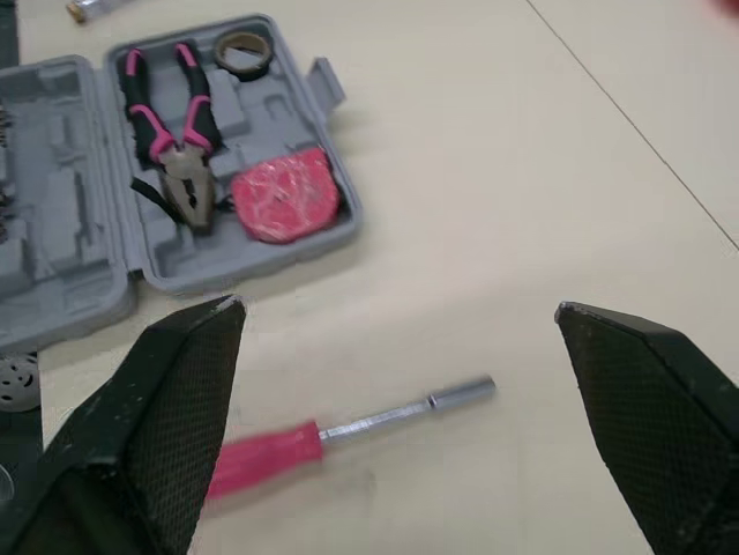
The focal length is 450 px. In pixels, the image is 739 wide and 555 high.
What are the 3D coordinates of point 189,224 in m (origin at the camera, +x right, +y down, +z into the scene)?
(-0.101, -0.030, 0.251)

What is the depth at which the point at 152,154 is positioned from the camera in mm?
267

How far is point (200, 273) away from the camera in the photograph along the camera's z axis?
232 millimetres

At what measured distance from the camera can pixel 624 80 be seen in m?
0.335

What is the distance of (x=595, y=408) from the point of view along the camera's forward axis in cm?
8.7

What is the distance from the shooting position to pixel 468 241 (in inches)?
10.29

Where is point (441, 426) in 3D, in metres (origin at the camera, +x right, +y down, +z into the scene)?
(0.034, 0.071, 0.215)

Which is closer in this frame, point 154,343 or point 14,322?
point 154,343

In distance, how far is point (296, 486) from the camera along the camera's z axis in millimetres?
200

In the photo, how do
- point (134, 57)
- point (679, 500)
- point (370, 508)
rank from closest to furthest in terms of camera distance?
point (679, 500) → point (370, 508) → point (134, 57)

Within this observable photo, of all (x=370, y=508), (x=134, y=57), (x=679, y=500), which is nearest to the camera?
(x=679, y=500)

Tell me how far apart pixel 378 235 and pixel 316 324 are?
0.064 m

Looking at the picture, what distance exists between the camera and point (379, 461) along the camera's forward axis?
0.207 metres

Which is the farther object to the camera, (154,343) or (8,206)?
(8,206)

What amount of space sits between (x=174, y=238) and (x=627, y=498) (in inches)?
9.26

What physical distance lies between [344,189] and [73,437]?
0.701 feet

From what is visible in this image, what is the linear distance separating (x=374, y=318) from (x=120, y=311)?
13.0cm

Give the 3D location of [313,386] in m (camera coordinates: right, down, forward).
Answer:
(-0.028, 0.053, 0.221)

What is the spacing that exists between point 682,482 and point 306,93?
28.6cm

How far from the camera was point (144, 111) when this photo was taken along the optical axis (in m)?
0.279

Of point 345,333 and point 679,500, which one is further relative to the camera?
point 345,333

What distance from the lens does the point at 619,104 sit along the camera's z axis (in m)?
0.323

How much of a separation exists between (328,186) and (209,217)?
69mm
